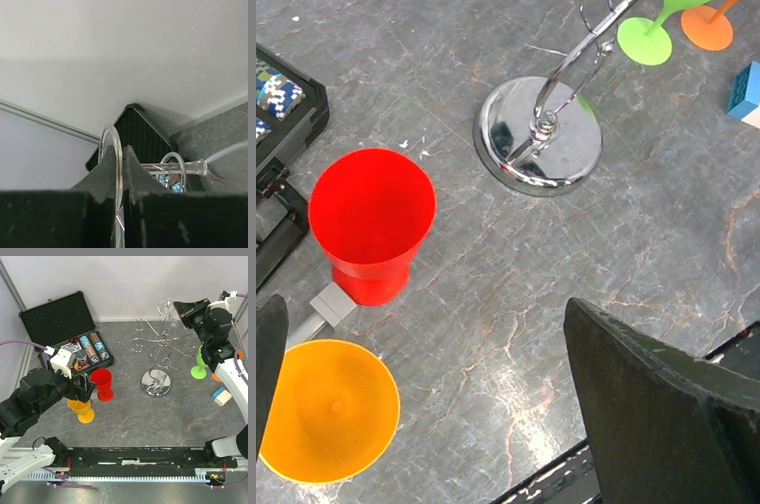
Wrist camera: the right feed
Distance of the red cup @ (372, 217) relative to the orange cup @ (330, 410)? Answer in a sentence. The actual distance between the orange cup @ (330, 410) and the red cup @ (372, 217) is close to 6 inches.
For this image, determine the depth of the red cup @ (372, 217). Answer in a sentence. In this image, the depth of the red cup @ (372, 217) is roughly 14 inches.
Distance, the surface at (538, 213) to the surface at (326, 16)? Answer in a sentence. The straight-line distance between the surface at (538, 213) and the surface at (326, 16) is 13 inches.
